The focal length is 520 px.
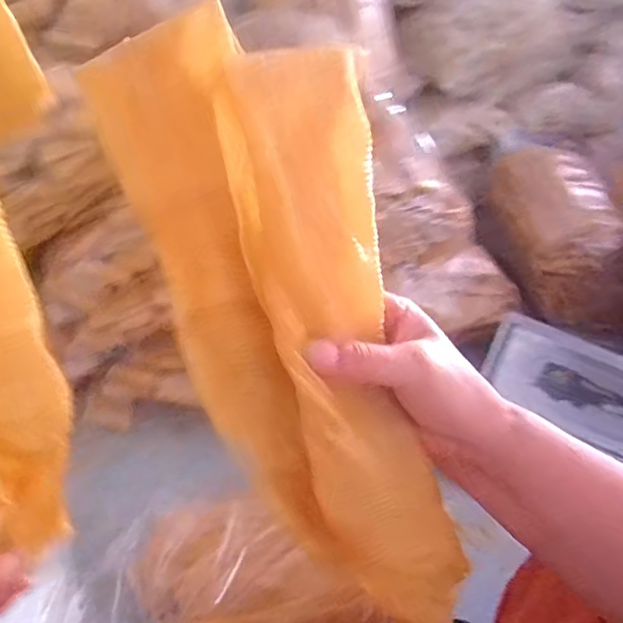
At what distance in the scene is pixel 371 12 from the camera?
47.26 inches

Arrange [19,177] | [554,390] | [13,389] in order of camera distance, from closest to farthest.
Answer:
[13,389]
[19,177]
[554,390]

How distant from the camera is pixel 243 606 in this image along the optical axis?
22.94 inches

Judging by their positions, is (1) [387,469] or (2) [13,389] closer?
(2) [13,389]

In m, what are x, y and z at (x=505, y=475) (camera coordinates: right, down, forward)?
(0.108, 0.095, 0.308)

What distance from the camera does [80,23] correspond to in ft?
2.651

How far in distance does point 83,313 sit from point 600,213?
0.976m

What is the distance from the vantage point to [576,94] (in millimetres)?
1444

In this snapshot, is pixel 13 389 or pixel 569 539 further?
pixel 569 539

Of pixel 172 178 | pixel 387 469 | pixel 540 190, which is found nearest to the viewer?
pixel 172 178

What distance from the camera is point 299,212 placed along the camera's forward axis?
25.7cm

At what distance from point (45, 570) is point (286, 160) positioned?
29.22 inches

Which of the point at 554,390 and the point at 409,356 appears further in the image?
the point at 554,390

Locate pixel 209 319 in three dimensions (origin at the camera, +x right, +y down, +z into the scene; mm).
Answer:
(-55, 5, 272)

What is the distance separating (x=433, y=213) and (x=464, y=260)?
15.3cm

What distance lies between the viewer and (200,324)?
0.271 m

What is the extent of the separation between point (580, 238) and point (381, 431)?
97.7 centimetres

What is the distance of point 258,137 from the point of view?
24.0 centimetres

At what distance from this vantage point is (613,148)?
4.564 ft

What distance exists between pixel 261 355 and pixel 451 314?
800 mm

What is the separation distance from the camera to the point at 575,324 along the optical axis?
1.222m

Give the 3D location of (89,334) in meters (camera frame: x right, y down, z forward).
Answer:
(-0.363, 0.038, 0.809)

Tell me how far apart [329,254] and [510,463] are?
0.516 feet
